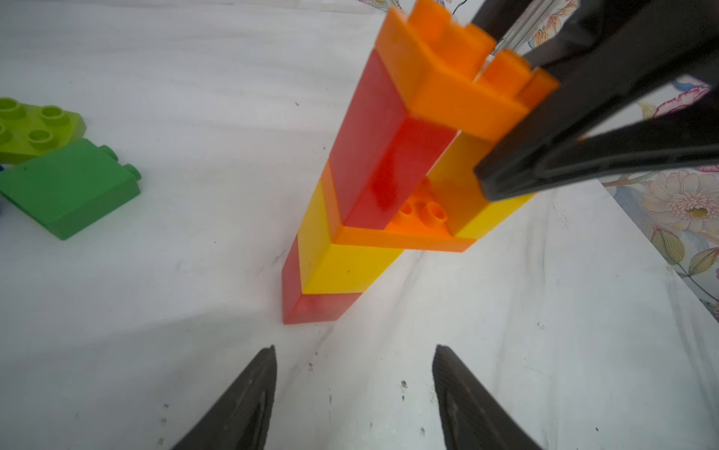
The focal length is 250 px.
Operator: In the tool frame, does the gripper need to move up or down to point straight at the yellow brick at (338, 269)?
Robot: up
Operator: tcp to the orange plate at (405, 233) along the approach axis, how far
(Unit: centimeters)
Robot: 1.1 cm
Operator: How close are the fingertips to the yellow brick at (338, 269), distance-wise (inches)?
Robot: 1.3 in
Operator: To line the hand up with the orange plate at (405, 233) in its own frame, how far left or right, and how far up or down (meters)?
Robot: right by 0.016 m and up by 0.046 m
